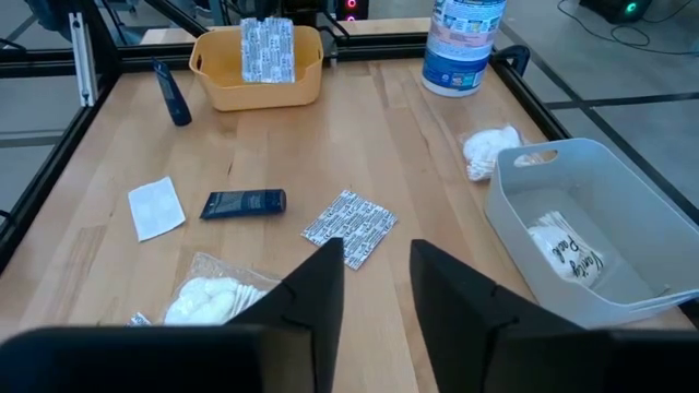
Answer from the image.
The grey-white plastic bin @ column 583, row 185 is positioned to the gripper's right.
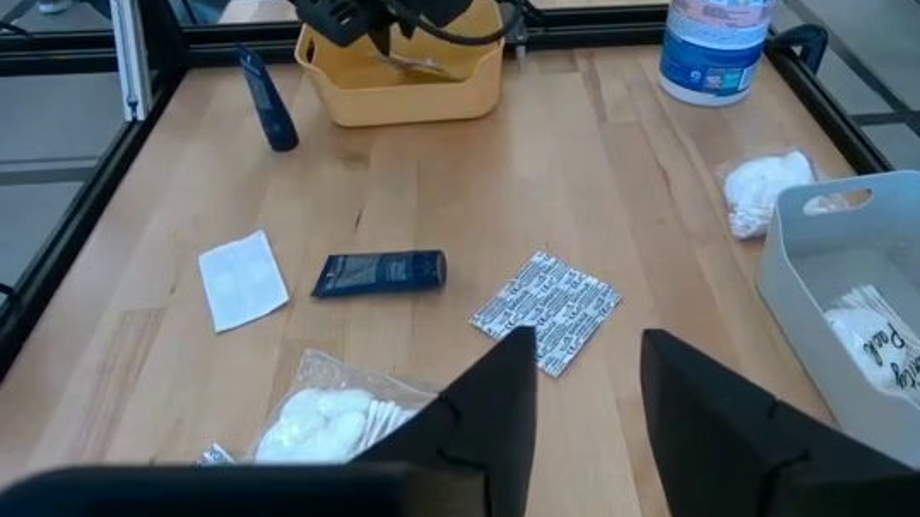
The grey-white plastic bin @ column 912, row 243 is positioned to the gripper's right.
